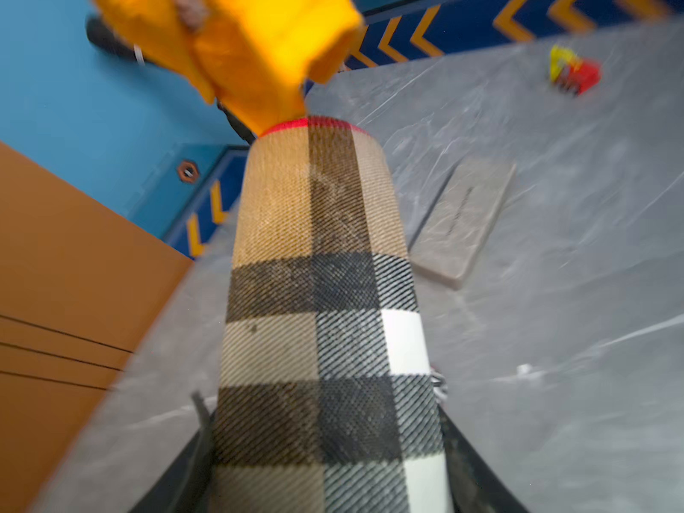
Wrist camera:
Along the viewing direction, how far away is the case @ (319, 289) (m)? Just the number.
0.072
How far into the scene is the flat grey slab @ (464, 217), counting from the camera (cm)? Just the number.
37.2
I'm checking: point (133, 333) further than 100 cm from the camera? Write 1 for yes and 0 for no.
0
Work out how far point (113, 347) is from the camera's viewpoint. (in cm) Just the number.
51.9
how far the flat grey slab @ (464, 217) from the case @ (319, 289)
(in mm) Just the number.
345
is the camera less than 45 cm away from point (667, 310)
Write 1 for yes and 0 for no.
1
